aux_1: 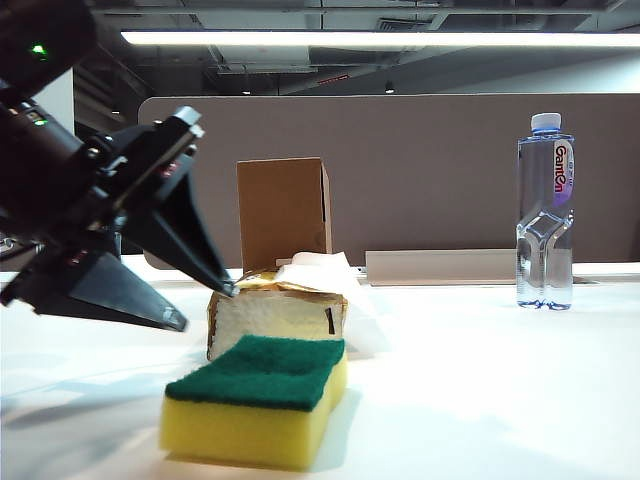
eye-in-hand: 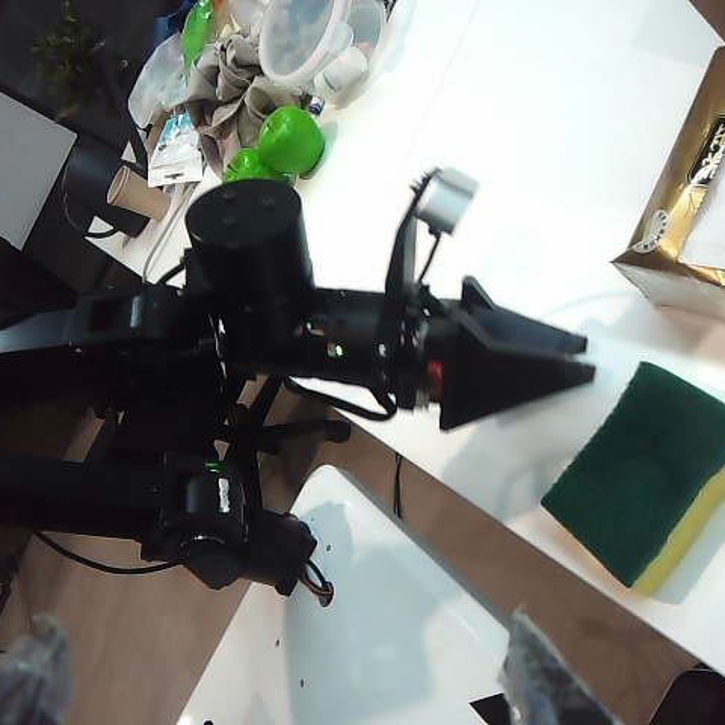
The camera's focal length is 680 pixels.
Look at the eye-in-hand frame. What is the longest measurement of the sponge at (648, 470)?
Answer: 10.3 centimetres.
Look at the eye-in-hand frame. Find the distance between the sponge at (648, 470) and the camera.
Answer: Roughly 36.3 centimetres from the viewpoint.
